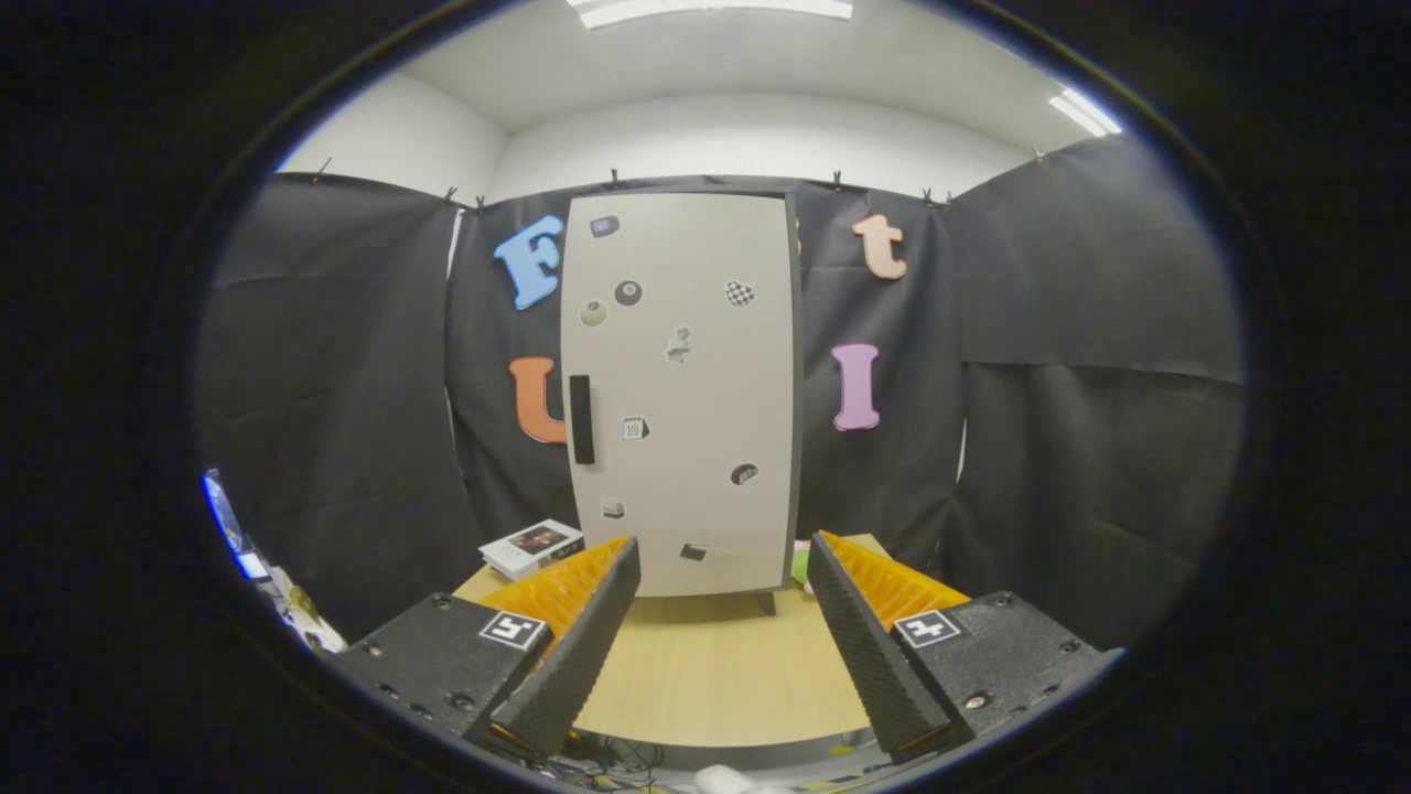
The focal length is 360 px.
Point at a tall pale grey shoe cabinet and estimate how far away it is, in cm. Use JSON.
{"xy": [684, 386], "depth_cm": 50.5}
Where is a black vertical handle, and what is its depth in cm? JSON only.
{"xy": [582, 418], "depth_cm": 49.0}
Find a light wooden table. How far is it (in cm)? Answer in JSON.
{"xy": [717, 663], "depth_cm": 49.3}
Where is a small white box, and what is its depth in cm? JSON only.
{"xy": [532, 545], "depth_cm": 73.9}
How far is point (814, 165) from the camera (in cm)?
102.0
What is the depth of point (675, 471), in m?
0.517
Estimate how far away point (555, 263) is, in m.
0.955
